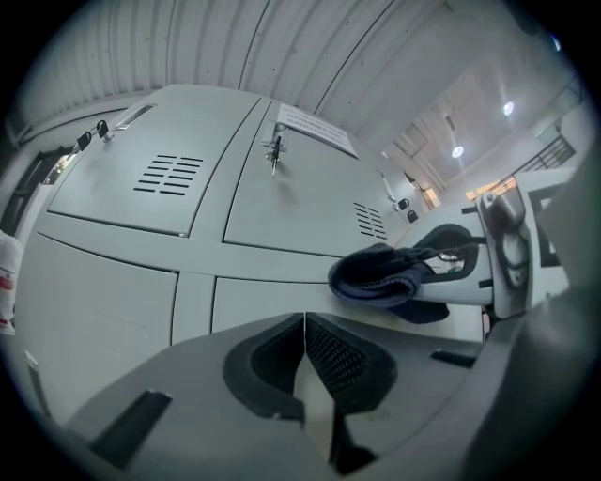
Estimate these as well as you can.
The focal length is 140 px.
Between pixel [218, 143] and the cloth at [379, 278], what's the distance (metres)?
around 0.248 meters

Work out how far the cloth at [379, 278] is from the camera's viewpoint. I need it in metres.
around 0.103 meters

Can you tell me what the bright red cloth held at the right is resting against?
The cloth at the right is dark navy, not bright red, and it's held in a pale gripper with black pads.

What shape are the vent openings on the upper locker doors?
They are narrow, elongated slots arranged in rows.

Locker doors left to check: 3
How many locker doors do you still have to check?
I still have 3 locker doors to check.

what depth is pixel [331, 209] at
I need it in metres.
around 0.191 meters

When you look at this picture and think about how far things are from the camera, which would you say is nearer, pixel [218, 143] or pixel [276, 247]?
pixel [276, 247]

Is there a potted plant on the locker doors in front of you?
No, I don't see a potted plant there.

